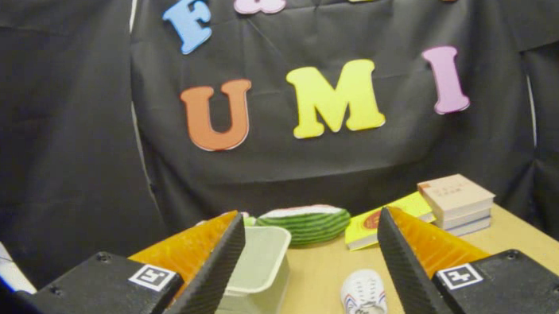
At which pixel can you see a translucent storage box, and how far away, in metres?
(258,278), 0.608 metres

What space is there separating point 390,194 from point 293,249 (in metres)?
0.467

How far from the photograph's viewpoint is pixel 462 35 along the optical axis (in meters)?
0.738

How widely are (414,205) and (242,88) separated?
0.819 metres

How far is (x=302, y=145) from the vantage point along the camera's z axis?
0.997m

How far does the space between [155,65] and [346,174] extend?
104.7cm

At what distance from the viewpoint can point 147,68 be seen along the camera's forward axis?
1063 millimetres

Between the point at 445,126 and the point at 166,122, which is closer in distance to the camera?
the point at 445,126

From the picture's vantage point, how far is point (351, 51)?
0.889m

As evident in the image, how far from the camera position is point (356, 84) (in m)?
0.912

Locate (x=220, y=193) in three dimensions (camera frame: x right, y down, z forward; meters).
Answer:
(-0.258, 0.190, 1.100)

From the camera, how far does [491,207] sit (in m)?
0.536

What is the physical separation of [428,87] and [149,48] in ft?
4.324

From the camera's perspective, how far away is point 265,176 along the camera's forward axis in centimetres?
104.3

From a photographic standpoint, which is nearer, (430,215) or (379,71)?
(430,215)

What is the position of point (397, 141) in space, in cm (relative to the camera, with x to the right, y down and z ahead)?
(45.0, -5.7, 90.6)

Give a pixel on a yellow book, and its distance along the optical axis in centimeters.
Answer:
(370, 222), 76.0 centimeters

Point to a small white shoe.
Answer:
[364,301]

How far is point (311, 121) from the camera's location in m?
0.975

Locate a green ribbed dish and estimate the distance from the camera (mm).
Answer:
[308, 223], 740 mm
